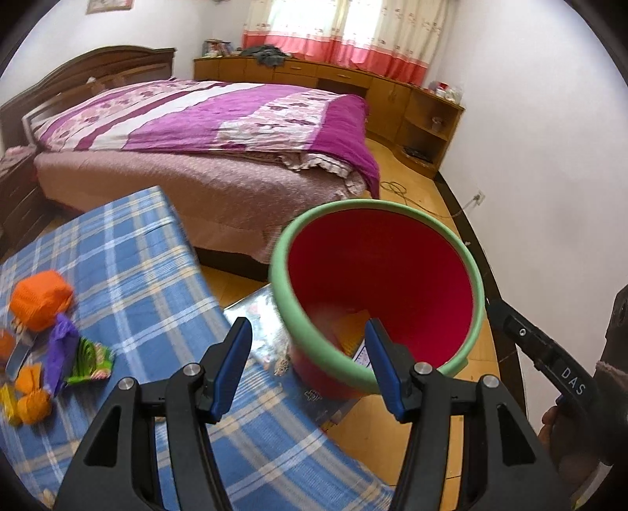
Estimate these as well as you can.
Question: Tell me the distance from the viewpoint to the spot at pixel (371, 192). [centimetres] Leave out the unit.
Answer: 63.5

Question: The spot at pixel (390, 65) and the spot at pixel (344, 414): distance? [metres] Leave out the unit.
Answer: 3.370

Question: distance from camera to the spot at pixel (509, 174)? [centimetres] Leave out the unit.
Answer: 98.6

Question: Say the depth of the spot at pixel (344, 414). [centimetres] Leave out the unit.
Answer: 36.8

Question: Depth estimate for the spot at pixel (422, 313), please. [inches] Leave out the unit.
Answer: 13.7

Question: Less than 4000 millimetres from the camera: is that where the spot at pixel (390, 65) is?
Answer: Yes

